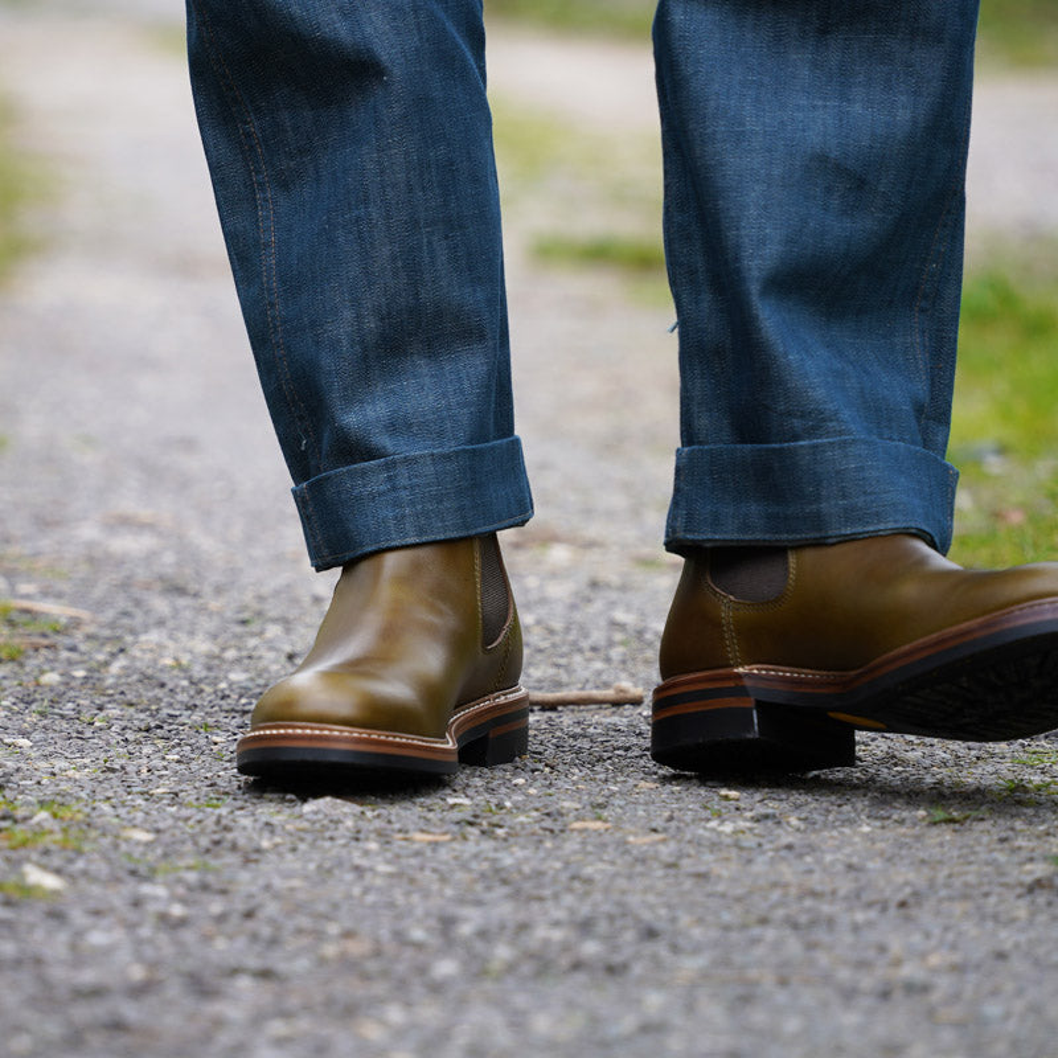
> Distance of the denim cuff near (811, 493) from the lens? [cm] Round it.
About 154 centimetres
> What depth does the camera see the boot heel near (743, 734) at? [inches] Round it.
About 61 inches
